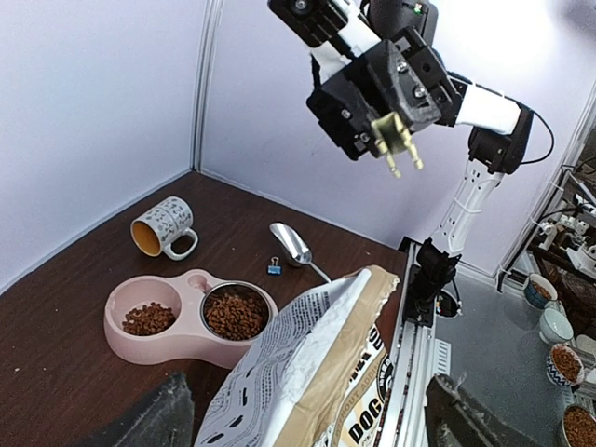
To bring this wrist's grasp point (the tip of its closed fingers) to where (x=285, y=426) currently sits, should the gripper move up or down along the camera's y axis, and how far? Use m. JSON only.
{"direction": "down", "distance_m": 0.062}

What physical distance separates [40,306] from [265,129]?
2.365ft

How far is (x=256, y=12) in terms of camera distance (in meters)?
0.700

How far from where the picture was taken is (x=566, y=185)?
0.594m

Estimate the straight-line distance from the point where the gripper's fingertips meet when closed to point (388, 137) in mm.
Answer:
116

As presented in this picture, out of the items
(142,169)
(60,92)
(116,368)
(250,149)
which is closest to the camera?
(116,368)

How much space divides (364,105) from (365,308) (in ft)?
0.584

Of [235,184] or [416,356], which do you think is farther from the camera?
[235,184]

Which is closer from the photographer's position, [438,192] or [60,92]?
[60,92]

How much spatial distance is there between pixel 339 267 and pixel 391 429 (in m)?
0.382

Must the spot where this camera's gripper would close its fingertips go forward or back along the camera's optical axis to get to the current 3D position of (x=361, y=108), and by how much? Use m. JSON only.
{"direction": "forward", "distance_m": 0.068}

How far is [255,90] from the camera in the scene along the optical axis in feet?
2.677

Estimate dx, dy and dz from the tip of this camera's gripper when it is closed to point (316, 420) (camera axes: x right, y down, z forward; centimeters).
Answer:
(0.5, 6.6, 8.3)

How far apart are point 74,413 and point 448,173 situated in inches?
35.96

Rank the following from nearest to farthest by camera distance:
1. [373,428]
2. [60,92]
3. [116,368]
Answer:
[373,428] < [116,368] < [60,92]

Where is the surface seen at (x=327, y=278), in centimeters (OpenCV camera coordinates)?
(4.3, 9.5, 65.0)

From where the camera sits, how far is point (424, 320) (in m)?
0.618

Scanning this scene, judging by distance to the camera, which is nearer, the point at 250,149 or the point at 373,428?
the point at 373,428

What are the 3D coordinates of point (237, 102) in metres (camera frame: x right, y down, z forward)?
(-0.201, -0.381, 0.851)

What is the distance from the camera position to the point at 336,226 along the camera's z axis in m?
0.852

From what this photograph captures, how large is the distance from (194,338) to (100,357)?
0.550 feet

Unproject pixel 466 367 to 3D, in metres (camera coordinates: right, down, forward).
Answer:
(0.319, 0.268, 0.534)

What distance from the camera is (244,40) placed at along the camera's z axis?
0.752 metres

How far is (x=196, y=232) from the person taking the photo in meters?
0.706

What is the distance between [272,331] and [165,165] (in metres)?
0.704

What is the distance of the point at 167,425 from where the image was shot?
0.243ft

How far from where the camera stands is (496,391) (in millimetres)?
491
